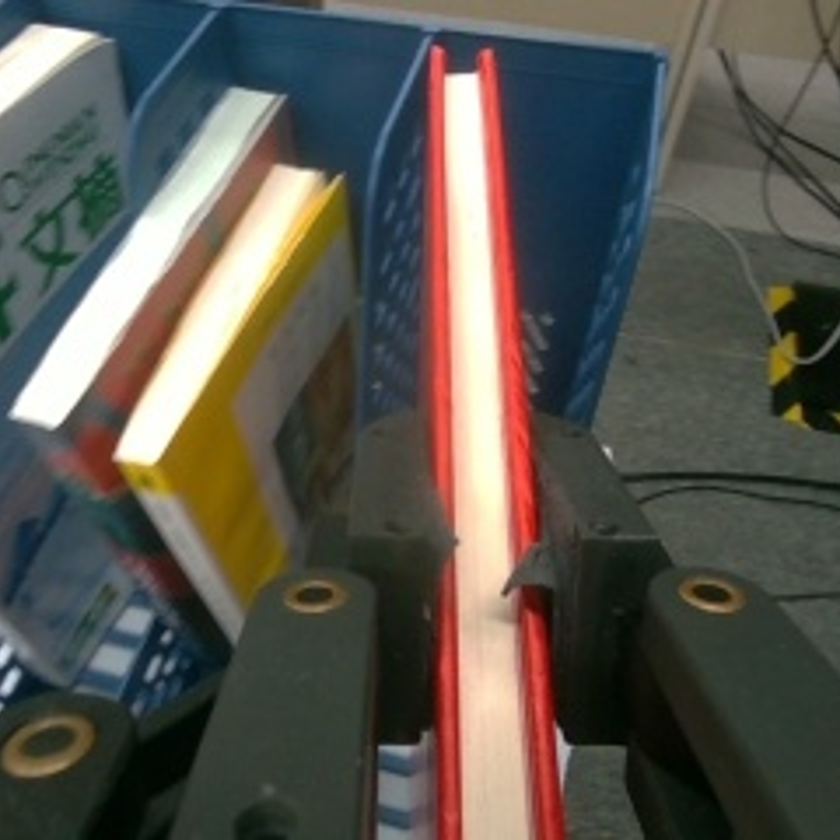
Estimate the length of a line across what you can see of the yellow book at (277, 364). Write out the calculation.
Physical size ≈ 15.1 cm
Opposite edges: (177, 557), (349, 228)
Size in pixels = √((349 − 177)² + (557 − 228)²) = 371 px
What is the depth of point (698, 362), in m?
1.362
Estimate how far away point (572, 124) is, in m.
0.291
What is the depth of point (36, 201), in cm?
29.5
